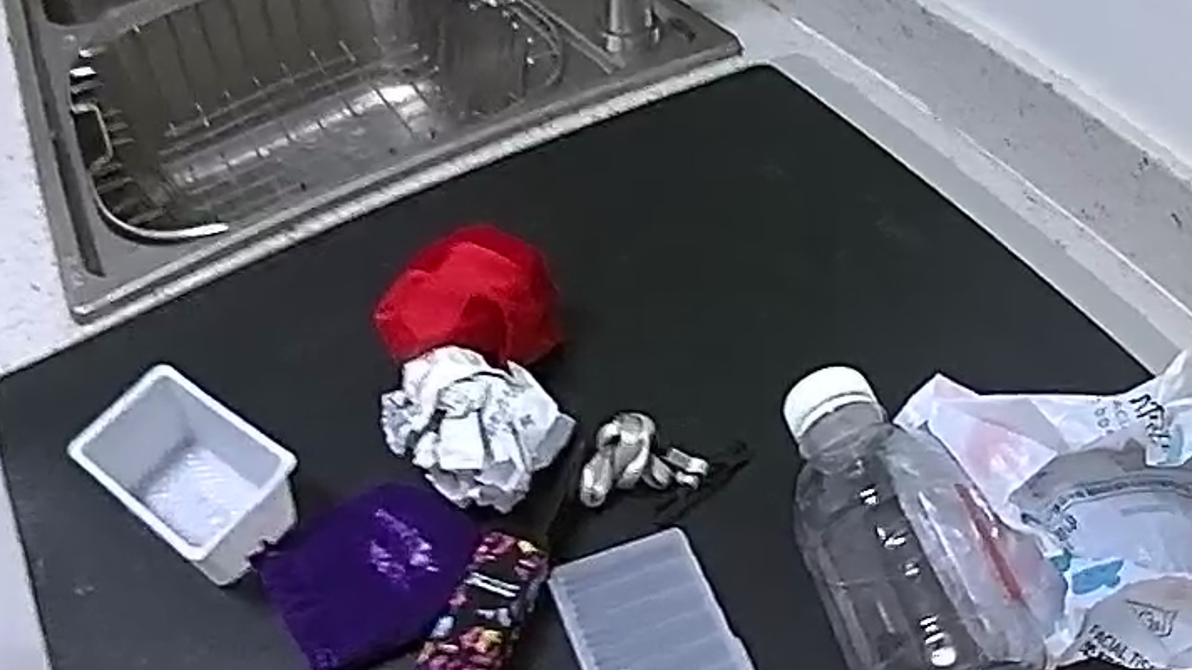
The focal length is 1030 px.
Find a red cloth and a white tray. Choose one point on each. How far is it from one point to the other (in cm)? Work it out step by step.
Red cloth: at (472, 290), depth ≈ 38.0 cm
White tray: at (183, 471), depth ≈ 39.2 cm
Gap in the image plane ≈ 13.9 cm
Depth gap = 39.2 - 38.0 = 1.2 cm
Distance = √(gap in the image plane² + depth gap²) = √(13.9² + 1.2²) = 14.0 cm
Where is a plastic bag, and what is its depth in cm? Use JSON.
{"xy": [1134, 533], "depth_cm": 31.3}
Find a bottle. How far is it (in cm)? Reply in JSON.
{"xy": [908, 575], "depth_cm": 30.6}
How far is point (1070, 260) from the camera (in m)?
0.447
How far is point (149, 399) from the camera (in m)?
0.374
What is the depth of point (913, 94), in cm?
52.7
